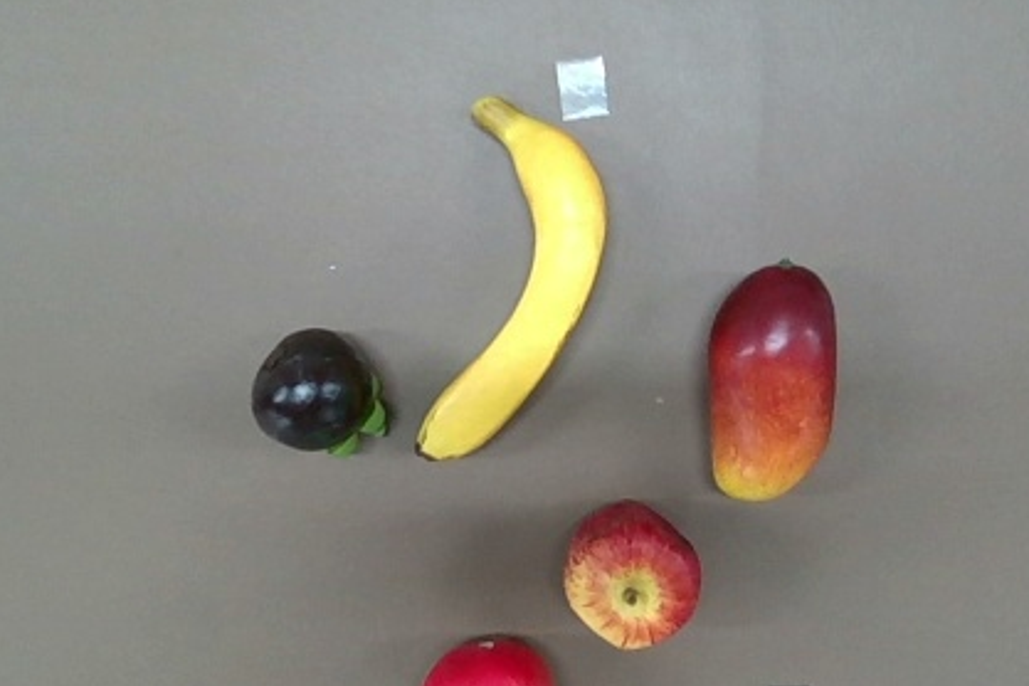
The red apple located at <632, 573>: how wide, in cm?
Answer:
7.0 centimeters
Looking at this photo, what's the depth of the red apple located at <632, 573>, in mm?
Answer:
473 millimeters
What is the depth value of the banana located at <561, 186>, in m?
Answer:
0.469 meters
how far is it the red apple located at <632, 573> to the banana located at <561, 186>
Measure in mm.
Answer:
194 millimeters
